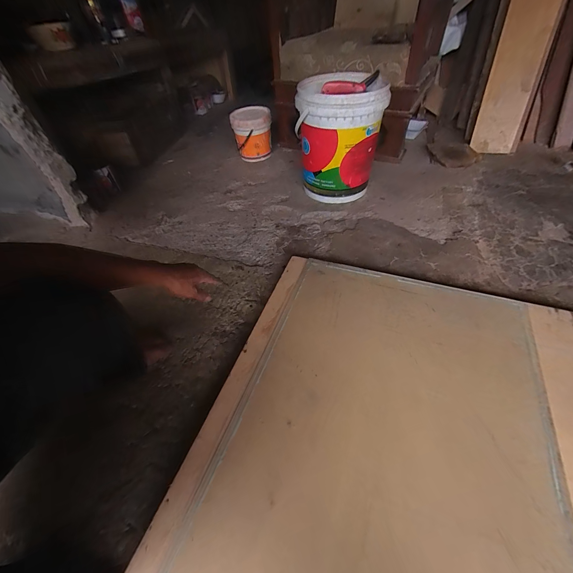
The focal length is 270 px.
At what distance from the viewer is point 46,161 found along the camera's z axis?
2.853 ft

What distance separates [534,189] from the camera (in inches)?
41.03

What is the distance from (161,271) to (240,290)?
30.2 centimetres

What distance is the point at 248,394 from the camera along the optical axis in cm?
54.6

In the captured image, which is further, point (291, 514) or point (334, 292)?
point (334, 292)

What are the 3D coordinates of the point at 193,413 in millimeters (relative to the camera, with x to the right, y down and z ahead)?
(-196, 268, 571)

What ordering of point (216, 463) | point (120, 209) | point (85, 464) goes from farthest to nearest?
1. point (120, 209)
2. point (85, 464)
3. point (216, 463)

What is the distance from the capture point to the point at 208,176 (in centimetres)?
134.7

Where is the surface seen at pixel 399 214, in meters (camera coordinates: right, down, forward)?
(0.420, -0.266, 1.001)

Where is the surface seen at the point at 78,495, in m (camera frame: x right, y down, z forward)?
(-0.378, 0.380, 0.490)

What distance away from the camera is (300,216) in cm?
104.4

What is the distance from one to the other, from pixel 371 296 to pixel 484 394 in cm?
29.8

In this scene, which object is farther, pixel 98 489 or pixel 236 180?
pixel 236 180

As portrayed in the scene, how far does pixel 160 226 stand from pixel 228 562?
3.284 feet

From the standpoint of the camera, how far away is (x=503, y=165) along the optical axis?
116.9 cm

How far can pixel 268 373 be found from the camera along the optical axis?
0.57 meters

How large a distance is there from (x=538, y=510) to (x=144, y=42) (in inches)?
81.41

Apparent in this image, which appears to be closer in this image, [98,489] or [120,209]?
[98,489]

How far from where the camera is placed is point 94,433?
0.56 meters

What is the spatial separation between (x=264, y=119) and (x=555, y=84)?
4.281 ft

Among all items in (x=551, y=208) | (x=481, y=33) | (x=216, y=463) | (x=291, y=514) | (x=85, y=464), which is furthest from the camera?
(x=481, y=33)

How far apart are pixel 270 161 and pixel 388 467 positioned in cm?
135.0

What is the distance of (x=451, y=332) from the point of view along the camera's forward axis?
609mm
